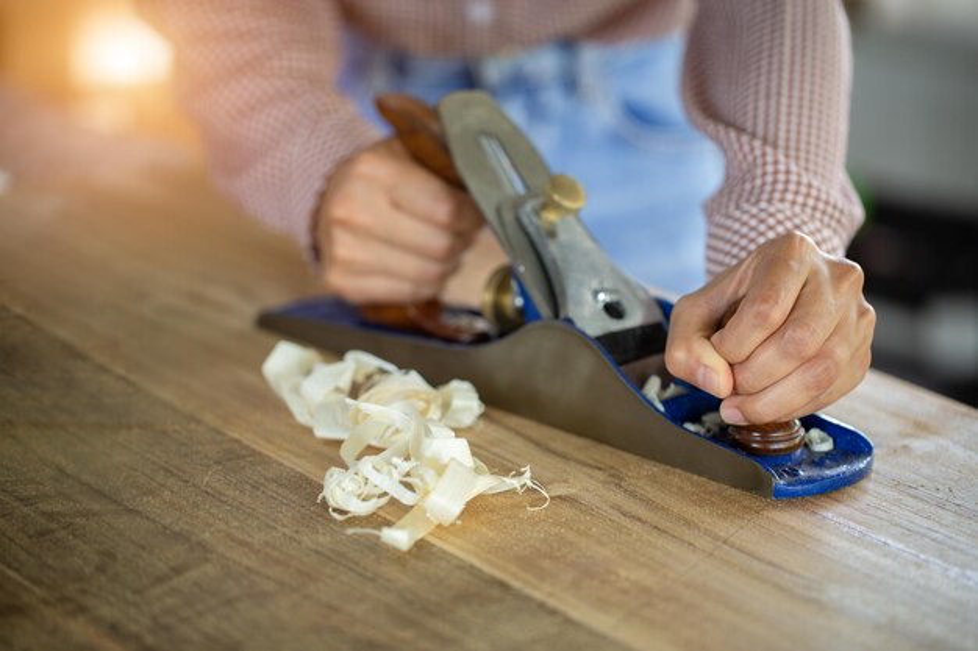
In real life, the wooden tote handle is about 5 inches long.
Measured from the camera, the hand plane at x=558, y=320 is 32 inches away.
The range from the camera to the brass adjusting nut at x=502, y=302 is 34 inches.
